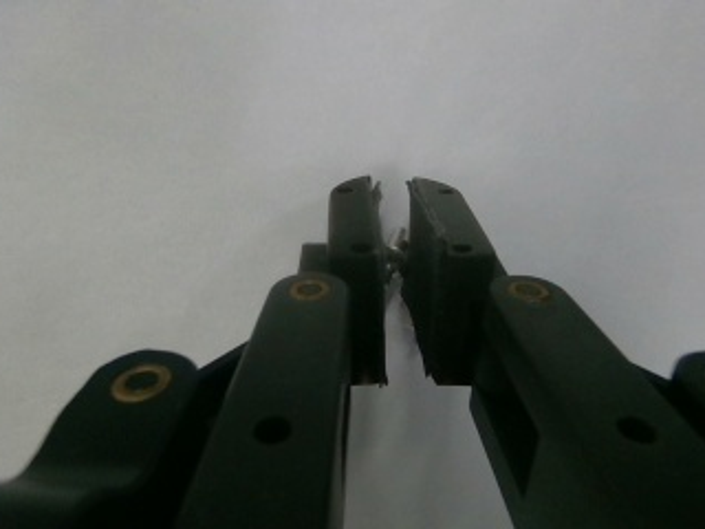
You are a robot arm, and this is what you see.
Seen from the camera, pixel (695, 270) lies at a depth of 11 centimetres.
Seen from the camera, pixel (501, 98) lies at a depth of 11 centimetres.
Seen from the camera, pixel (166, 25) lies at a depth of 11 centimetres.
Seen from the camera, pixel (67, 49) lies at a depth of 11 centimetres.
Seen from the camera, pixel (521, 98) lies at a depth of 11 centimetres.
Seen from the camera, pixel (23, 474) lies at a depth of 5 centimetres.
